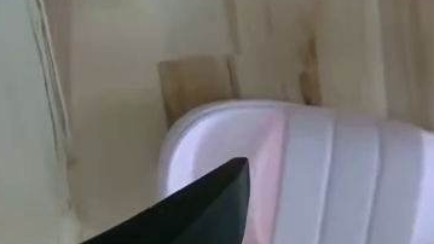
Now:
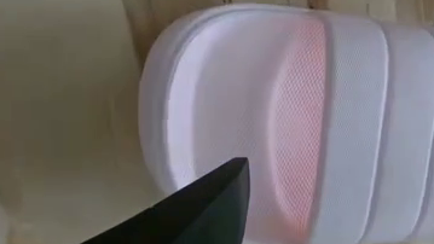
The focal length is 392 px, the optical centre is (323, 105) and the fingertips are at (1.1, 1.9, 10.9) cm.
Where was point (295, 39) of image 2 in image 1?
[273, 129]
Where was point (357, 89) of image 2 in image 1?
[301, 169]
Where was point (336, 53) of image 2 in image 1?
[289, 143]
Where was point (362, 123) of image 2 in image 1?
[305, 193]
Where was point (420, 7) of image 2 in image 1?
[412, 92]
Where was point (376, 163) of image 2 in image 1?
[319, 227]
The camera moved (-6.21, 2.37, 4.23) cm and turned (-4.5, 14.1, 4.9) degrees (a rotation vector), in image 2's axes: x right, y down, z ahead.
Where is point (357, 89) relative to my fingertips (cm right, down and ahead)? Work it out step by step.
Match in image 1: (301, 169)
Lens distortion: small
Corrected for the turn = (301, 169) rotated by (4.5, -14.1, -4.9) degrees = (206, 146)
Shift in x = 206 - 357 = -151 px
Pixels from centre = 206 - 323 = -117 px
Depth = (focal length · move right - pixels from centre · move ahead) / shift = (392 · (-6.21) - (-117) · 4.23) / (-151) = (-2434.32 - (-494.91)) / (-151) = -1939.41 / (-151) = 12.8 cm
Right of the camera = (x - centre x) · depth / focal length = (357 - 323) · 12.8 / 392 = 1.1 cm
Down from the camera = (y - centre y) · depth / focal length = (89 - 105) · 12.8 / 392 = -0.5 cm
Offset = (right, down, depth) - fingertips = (1.1, -0.5, 12.8) - (1.1, 1.9, 10.9) = (0.0, -2.4, 1.9) cm
Would the fingertips close on that exact spot? no
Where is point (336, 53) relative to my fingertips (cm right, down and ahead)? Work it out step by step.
Match in image 1: (289, 143)
Lens distortion: small
Corrected for the turn = (289, 143) rotated by (4.5, -14.1, -4.9) degrees = (190, 120)
Shift in x = 190 - 336 = -146 px
Pixels from centre = 190 - 323 = -133 px
Depth = (focal length · move right - pixels from centre · move ahead) / shift = (392 · (-6.21) - (-133) · 4.23) / (-146) = (-2434.32 - (-562.59)) / (-146) = -1871.73 / (-146) = 12.8 cm
Right of the camera = (x - centre x) · depth / focal length = (336 - 323) · 12.8 / 392 = 0.4 cm
Down from the camera = (y - centre y) · depth / focal length = (53 - 105) · 12.8 / 392 = -1.7 cm
Offset = (right, down, depth) - fingertips = (0.4, -1.7, 12.8) - (1.1, 1.9, 10.9) = (-0.7, -3.6, 1.9) cm
Would the fingertips close on that exact spot? no
